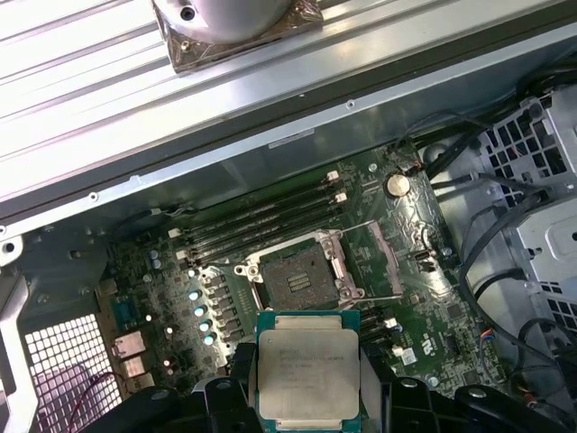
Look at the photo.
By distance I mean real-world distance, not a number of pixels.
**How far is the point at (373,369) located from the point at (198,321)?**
8.8 inches

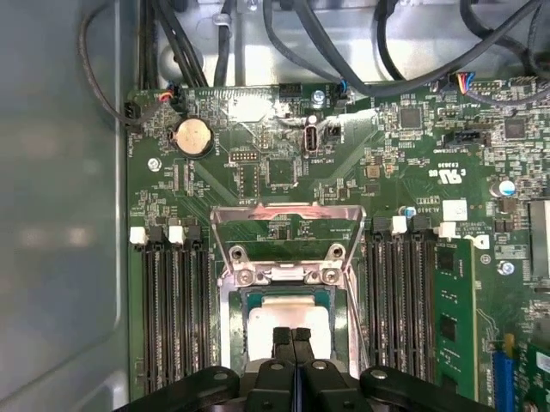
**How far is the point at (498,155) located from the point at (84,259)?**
8.7 inches

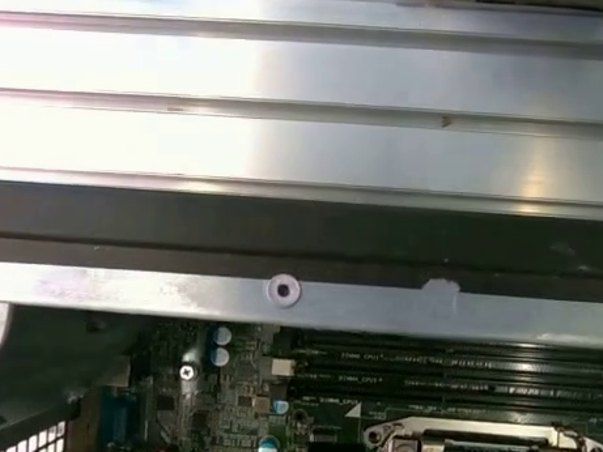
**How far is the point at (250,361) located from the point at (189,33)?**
6.5 inches

